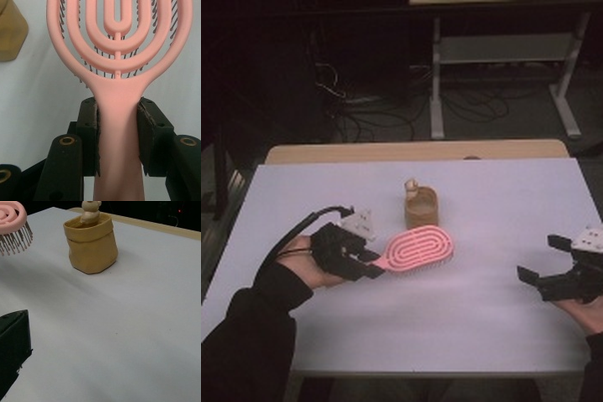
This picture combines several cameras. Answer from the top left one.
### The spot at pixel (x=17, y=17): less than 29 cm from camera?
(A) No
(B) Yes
(B) Yes

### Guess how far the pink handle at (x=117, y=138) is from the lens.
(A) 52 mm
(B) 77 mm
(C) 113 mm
(B) 77 mm

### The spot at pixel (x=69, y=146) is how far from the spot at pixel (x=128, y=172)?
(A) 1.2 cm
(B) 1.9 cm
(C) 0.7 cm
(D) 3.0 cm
(D) 3.0 cm

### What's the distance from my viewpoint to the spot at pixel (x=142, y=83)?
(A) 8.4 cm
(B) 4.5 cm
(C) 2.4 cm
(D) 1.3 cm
(A) 8.4 cm

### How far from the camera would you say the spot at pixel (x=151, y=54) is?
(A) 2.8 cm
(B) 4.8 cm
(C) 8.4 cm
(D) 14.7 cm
(C) 8.4 cm

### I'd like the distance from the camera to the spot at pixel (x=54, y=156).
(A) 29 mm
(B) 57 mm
(B) 57 mm

